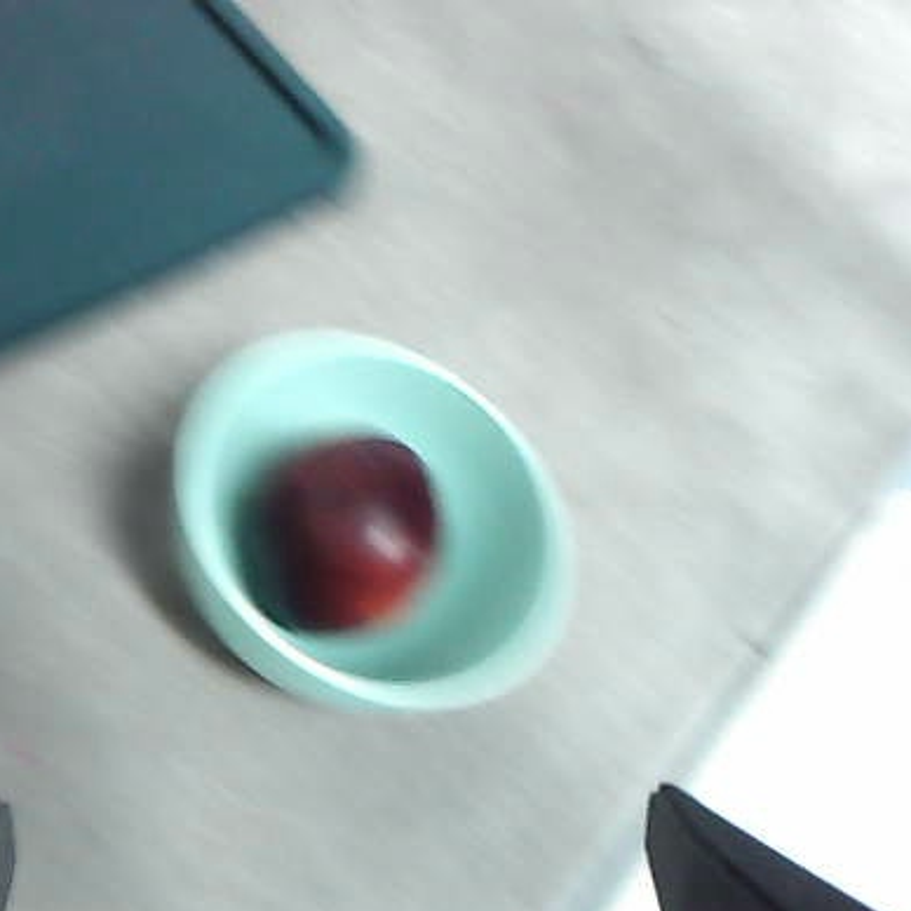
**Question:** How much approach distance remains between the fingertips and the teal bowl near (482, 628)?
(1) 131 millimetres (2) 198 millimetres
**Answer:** 2

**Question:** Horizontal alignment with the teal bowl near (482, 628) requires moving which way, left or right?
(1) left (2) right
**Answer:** 2

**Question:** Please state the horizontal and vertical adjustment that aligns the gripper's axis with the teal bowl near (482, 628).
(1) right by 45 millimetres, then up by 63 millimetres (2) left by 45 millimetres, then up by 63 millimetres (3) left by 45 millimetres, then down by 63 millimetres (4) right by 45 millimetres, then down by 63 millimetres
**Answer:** 4

